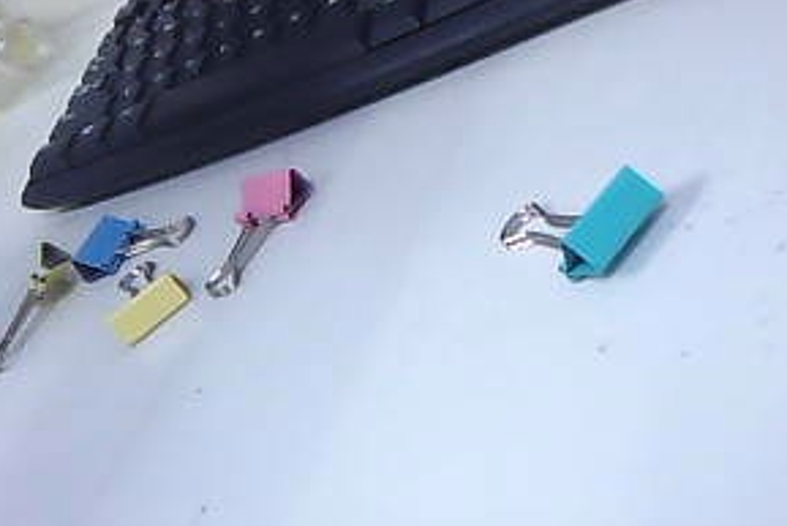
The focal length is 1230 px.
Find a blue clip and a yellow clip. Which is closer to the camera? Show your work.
Blue clip: at (597, 235), depth ≈ 28.3 cm
Yellow clip: at (162, 298), depth ≈ 40.4 cm
Comparison: 28.3 < 40.4
Closer: blue clip
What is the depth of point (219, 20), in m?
0.518
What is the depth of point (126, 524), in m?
0.324
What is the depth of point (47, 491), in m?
0.361
